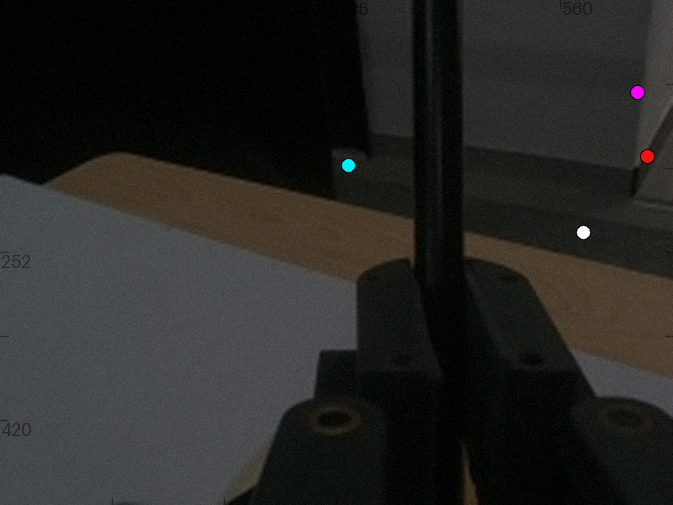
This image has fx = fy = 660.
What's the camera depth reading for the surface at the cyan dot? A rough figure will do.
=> approx. 2.0 metres
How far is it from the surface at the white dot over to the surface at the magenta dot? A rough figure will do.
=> approx. 0.3 metres
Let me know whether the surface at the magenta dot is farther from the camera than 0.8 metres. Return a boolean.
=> true
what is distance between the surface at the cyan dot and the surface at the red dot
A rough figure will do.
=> approx. 0.8 metres
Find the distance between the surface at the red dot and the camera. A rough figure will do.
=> approx. 1.7 metres
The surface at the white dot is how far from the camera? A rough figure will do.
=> approx. 1.5 metres
